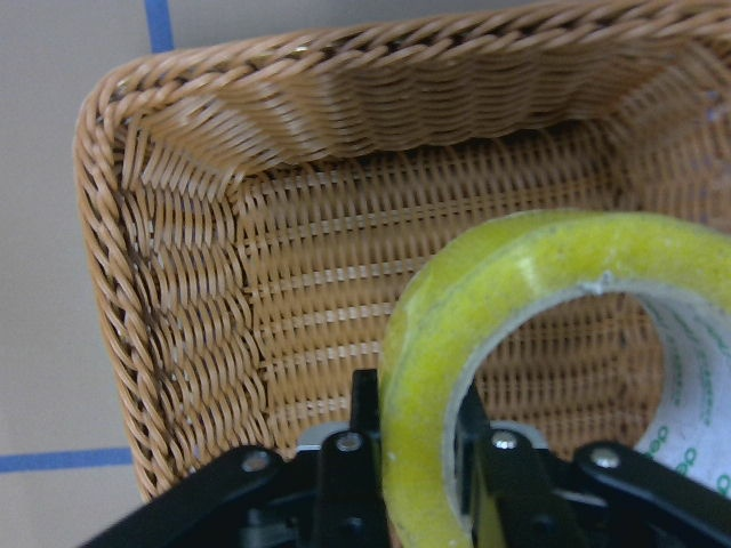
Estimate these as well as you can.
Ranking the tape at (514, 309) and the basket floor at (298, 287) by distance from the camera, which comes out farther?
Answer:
basket floor
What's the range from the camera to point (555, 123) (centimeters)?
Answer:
24.1
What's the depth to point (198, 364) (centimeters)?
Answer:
22.8
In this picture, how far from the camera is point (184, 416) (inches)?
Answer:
8.6
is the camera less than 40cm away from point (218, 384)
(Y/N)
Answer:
Y.
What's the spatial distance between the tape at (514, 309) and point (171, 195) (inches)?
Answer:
6.0
